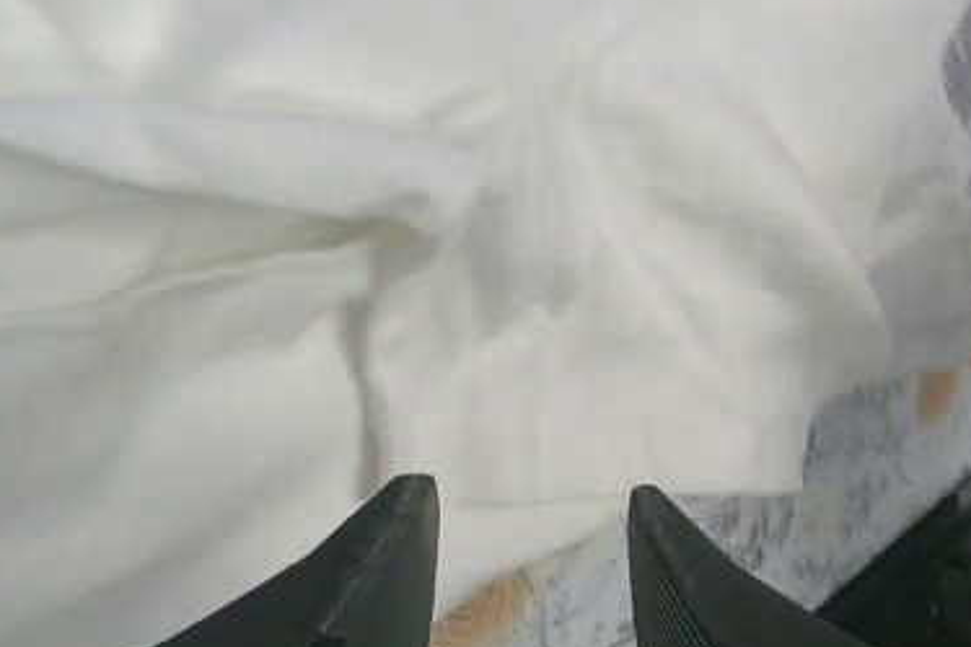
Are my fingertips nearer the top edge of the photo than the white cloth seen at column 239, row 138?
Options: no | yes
no
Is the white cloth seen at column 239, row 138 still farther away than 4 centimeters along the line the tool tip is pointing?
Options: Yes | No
Yes
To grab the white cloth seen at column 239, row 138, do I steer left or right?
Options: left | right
left
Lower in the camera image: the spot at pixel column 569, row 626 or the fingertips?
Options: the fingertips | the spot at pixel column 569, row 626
the spot at pixel column 569, row 626
